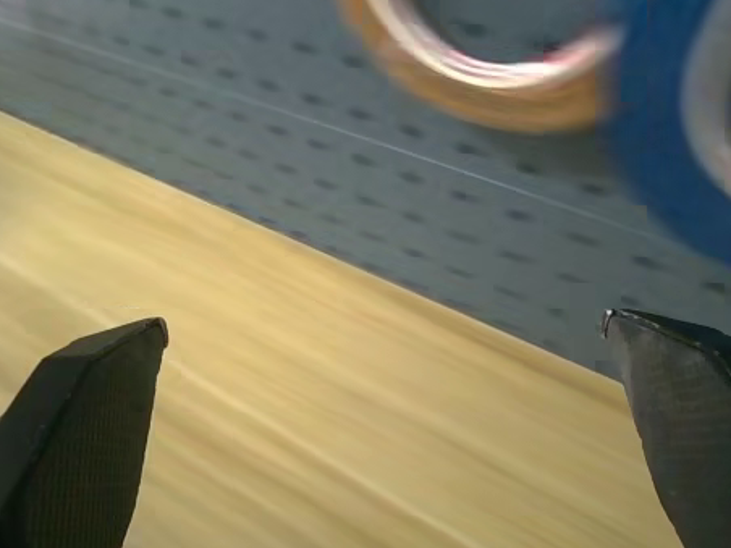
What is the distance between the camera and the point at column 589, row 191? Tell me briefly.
Its depth is about 9.4 inches.
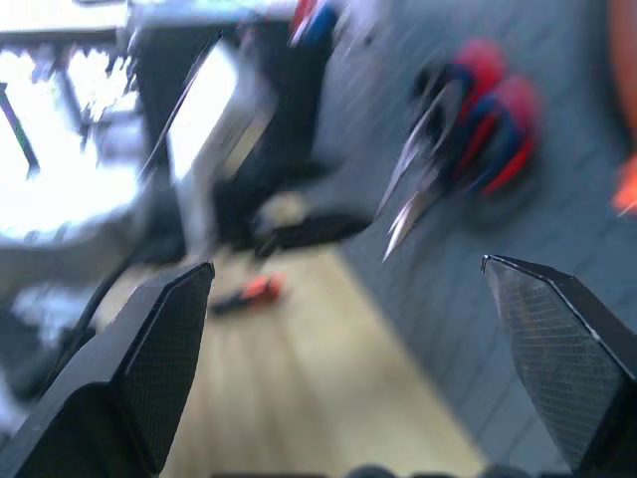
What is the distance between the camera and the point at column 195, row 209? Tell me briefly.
Its depth is about 8.1 inches.
